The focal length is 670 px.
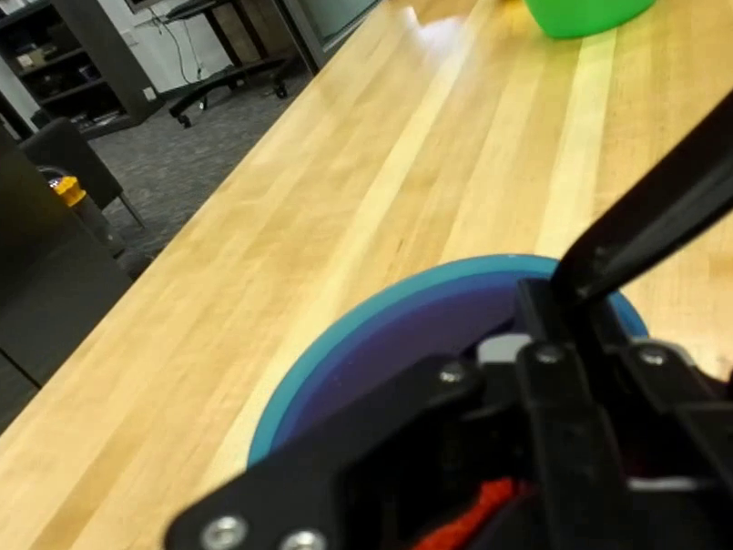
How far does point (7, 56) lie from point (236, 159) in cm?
235.5

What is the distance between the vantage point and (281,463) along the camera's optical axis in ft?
0.320

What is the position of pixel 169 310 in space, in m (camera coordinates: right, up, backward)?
(-0.125, -0.022, -0.451)

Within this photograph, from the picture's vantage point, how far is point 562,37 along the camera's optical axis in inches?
20.14

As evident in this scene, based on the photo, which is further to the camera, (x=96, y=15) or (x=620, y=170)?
(x=96, y=15)

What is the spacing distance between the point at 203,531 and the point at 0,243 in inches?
101.62

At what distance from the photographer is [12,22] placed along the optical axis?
4832 millimetres

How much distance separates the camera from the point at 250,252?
0.467m

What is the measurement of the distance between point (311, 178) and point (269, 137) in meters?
0.146

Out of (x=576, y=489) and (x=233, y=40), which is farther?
(x=233, y=40)

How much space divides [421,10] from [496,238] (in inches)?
20.72

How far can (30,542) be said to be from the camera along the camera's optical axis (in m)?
0.327

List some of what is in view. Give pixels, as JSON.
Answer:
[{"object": "blue bowl", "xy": [408, 338]}, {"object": "grainy red strip", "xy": [453, 532]}]

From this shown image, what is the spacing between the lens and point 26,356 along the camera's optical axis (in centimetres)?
241.2

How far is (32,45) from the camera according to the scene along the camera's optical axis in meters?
5.091

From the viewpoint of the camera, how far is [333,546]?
0.086m

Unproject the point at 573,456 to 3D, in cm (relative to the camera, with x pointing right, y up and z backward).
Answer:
(2.8, -2.5, -8.9)

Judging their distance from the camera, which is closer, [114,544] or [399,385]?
[399,385]
